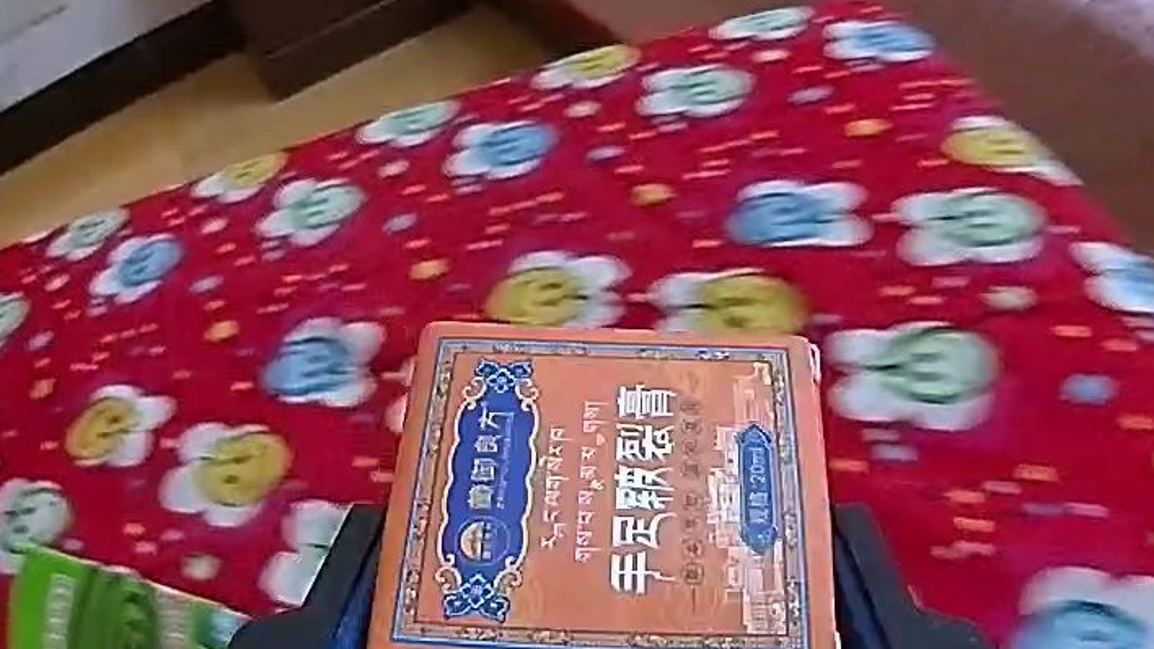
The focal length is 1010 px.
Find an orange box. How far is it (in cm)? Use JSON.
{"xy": [608, 511], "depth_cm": 10.1}
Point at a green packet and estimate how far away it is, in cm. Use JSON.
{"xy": [101, 644], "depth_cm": 21.3}
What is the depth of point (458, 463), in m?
0.104
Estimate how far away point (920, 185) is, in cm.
29.0
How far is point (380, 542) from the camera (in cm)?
9.8
